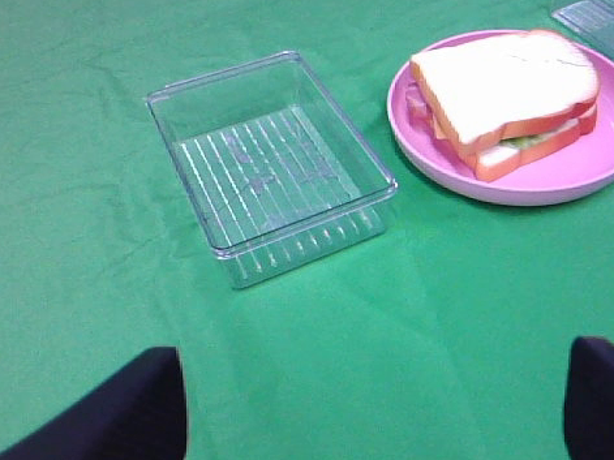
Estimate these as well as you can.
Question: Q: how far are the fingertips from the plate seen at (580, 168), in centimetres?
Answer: 43.1 centimeters

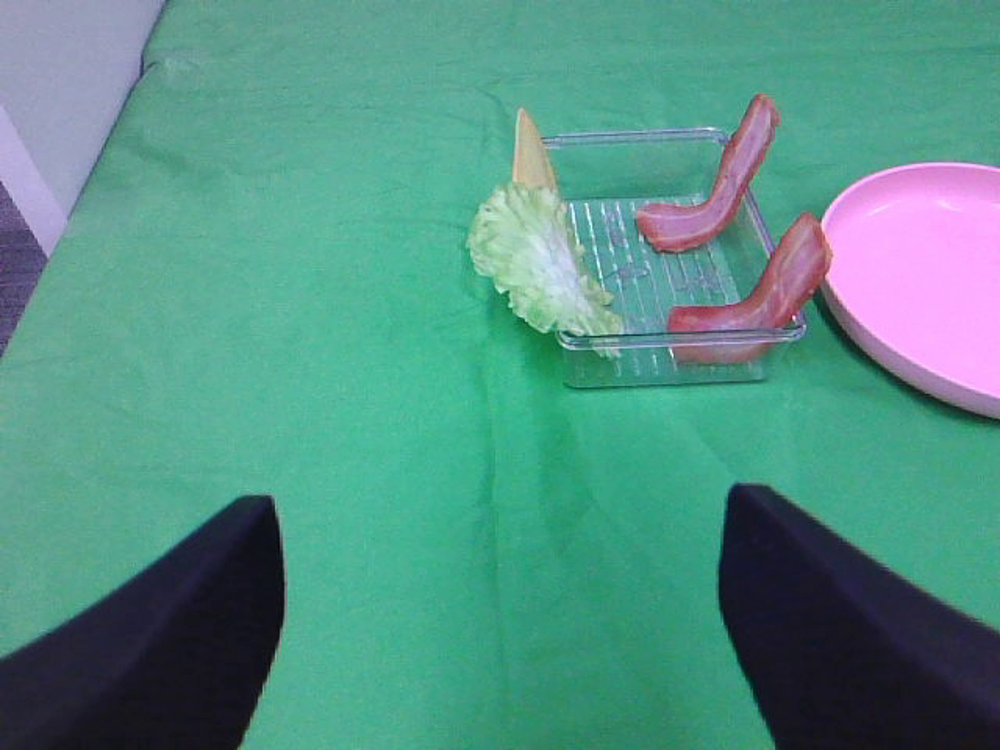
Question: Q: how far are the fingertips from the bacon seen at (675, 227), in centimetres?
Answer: 44.1 centimeters

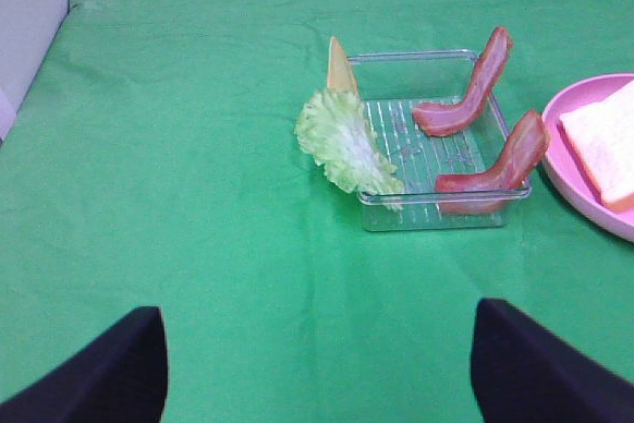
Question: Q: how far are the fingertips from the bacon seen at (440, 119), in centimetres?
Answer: 44.4 centimeters

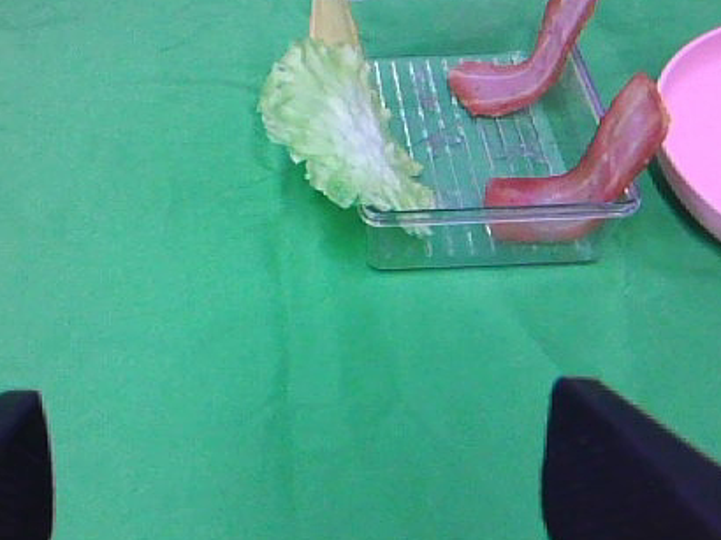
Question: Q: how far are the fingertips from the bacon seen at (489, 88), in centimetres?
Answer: 44.1 centimeters

